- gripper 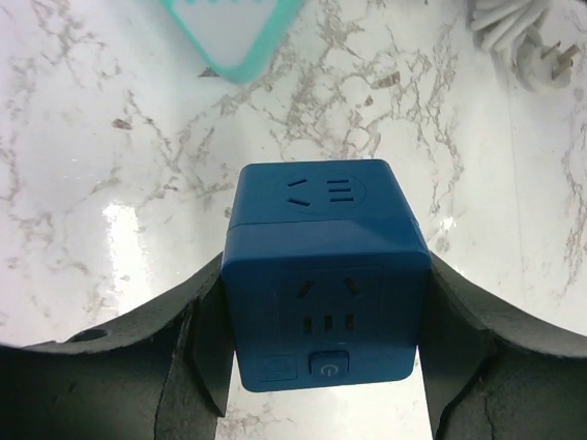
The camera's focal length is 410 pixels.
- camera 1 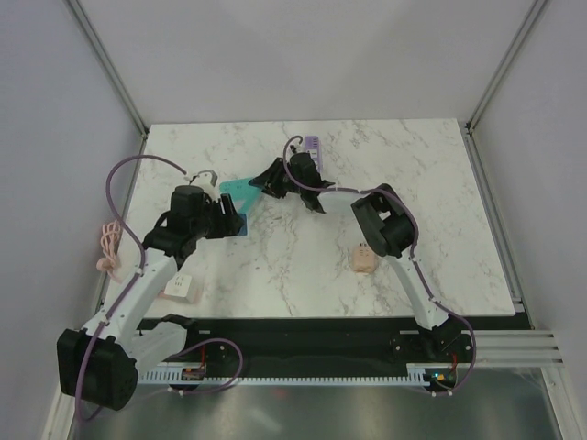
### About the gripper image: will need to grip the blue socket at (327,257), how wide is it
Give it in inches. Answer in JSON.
{"result_in": 2.3}

